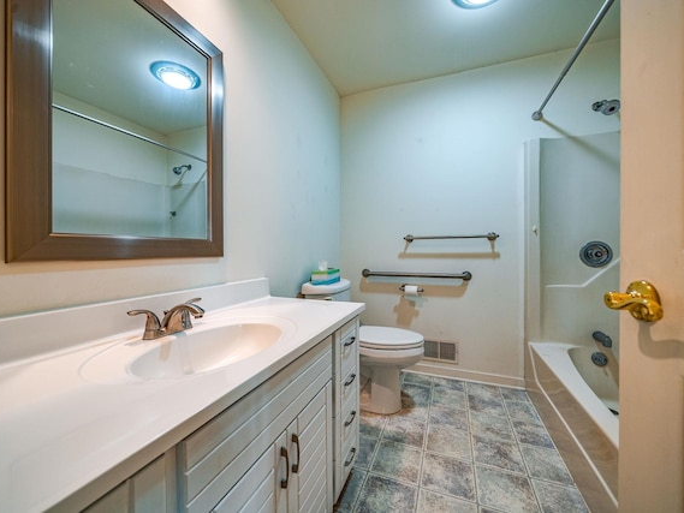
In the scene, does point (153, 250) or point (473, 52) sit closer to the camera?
point (153, 250)

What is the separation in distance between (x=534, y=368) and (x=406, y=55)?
2219 mm

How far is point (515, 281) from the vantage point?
1775 millimetres

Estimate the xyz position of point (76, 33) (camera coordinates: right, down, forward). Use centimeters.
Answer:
(-69, -58, 69)

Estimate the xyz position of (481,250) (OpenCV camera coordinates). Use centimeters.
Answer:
(102, -4, 185)

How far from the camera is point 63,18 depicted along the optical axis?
0.66m

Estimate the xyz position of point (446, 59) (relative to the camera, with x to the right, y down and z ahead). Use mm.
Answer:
(729, -1362, 1769)

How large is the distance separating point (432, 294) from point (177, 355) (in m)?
1.69

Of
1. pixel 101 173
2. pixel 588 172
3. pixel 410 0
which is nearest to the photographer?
pixel 101 173

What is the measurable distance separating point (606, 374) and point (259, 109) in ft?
8.00

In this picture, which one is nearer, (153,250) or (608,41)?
(153,250)

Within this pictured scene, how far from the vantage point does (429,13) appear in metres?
1.43

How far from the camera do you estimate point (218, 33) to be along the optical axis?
1086mm

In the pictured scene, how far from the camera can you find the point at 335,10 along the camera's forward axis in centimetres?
144

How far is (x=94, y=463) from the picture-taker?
0.97ft

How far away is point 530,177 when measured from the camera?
169 cm

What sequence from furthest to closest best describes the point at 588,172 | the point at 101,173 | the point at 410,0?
the point at 588,172 > the point at 410,0 > the point at 101,173

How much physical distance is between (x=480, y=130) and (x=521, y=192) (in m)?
0.54

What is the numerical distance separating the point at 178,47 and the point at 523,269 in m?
2.19

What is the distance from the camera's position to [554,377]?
1334 mm

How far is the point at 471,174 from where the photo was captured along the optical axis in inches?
73.3

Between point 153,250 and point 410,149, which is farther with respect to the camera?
point 410,149

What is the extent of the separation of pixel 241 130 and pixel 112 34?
472 mm
